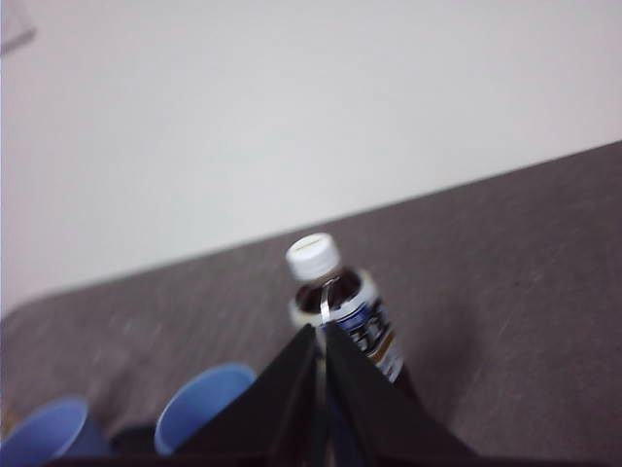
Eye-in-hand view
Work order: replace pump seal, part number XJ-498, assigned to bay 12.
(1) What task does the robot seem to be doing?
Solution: It seems to be reaching for or handling something on a table.
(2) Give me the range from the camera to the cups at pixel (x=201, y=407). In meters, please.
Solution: 0.376 metres
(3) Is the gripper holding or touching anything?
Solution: The gripper is close to the bottle, but it isn't clear whether it is touching it.
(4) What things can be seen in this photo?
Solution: A bottle with a white cap, blue cups, a dark gripper and a brown surface
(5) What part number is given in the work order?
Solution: XJ-498
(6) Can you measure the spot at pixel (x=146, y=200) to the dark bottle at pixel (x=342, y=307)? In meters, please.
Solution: 0.639 metres
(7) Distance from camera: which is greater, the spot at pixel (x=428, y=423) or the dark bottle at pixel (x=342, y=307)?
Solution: the dark bottle at pixel (x=342, y=307)
